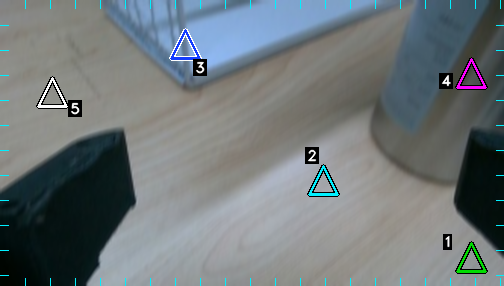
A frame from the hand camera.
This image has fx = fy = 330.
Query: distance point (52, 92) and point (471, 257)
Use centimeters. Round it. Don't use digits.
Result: Thirty centimetres.
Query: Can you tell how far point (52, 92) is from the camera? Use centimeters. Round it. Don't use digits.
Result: Twenty-five centimetres.
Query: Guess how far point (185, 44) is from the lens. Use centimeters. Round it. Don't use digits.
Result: Twenty-three centimetres.
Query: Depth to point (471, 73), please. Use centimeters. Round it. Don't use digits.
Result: Fifteen centimetres.
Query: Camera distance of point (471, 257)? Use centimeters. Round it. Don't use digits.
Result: Seventeen centimetres.
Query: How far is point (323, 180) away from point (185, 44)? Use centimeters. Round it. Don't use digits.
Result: Thirteen centimetres.
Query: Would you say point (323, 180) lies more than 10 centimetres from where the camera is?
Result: Yes.
